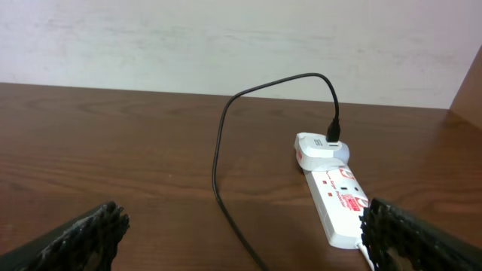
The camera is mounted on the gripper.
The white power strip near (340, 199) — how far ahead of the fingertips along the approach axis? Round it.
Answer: The remaining forward travel before the fingers are even with the white power strip near (340, 199) is 17 cm.
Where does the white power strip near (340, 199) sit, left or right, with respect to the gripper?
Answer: With the gripper as reference, the white power strip near (340, 199) sits to the right.
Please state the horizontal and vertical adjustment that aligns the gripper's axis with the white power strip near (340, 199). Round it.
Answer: The sideways and vertical offset from the gripper's axis to the white power strip near (340, 199) is 12 cm right and 13 cm down.
